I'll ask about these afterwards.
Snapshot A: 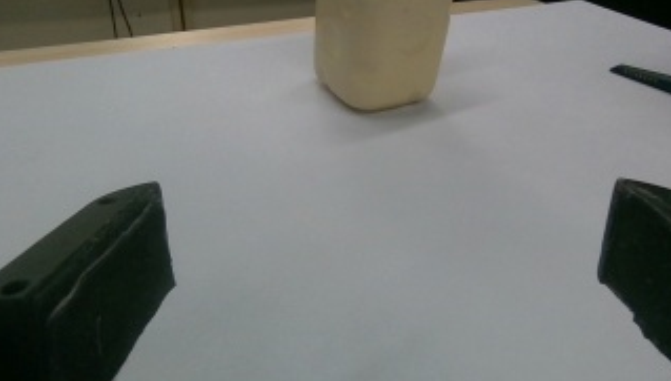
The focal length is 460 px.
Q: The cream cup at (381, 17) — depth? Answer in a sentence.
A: The cream cup at (381, 17) sits about 29.2 cm away.
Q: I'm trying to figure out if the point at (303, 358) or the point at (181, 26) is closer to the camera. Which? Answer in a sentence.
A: The point at (303, 358) sits closer.
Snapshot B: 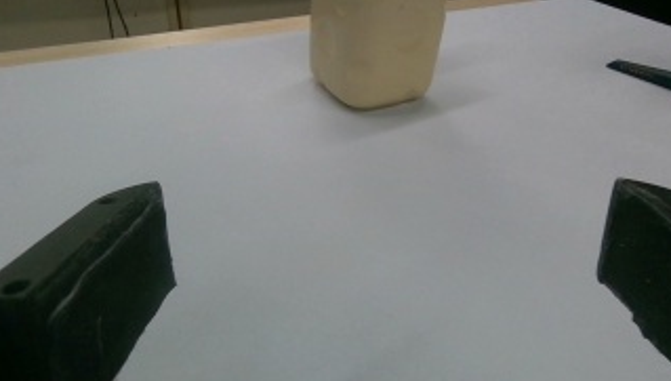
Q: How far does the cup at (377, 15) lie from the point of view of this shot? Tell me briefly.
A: 29.0 cm or so.
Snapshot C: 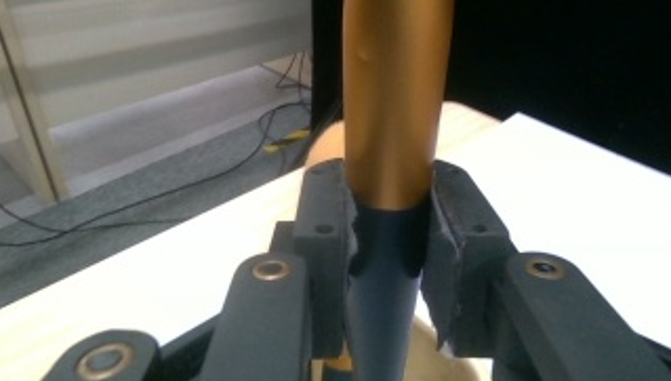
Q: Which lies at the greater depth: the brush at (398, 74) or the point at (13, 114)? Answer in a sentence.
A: My answer is the point at (13, 114).
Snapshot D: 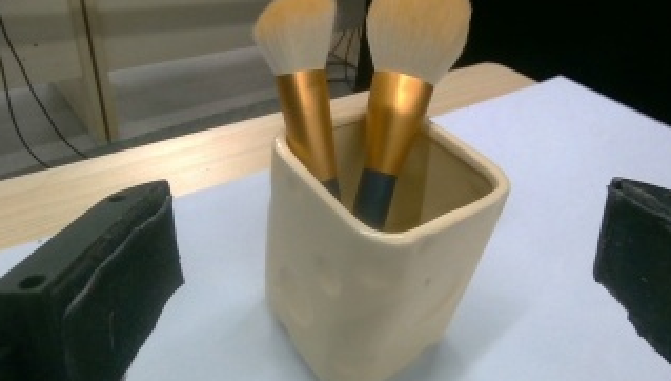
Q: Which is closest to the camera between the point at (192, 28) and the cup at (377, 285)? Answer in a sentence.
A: The cup at (377, 285) is nearer.
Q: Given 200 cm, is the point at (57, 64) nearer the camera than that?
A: yes
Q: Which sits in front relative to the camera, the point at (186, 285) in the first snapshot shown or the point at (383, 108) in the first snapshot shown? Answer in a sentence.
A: The point at (186, 285) in the first snapshot shown is closer.
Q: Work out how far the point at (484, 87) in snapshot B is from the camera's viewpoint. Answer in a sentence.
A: The point at (484, 87) in snapshot B sits about 39.2 cm away.
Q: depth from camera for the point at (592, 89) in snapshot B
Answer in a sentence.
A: The point at (592, 89) in snapshot B sits about 40.4 cm away.
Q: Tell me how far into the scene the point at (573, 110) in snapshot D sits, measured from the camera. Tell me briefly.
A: Estimated at 51.1 cm.
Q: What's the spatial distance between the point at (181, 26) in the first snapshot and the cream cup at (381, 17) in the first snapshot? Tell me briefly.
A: Straight line: 133.0 cm.
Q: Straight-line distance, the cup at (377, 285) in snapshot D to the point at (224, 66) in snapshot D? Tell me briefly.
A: About 169.0 cm, straight-line.
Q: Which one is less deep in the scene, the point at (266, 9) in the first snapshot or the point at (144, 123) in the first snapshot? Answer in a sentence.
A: The point at (144, 123) in the first snapshot is in front.
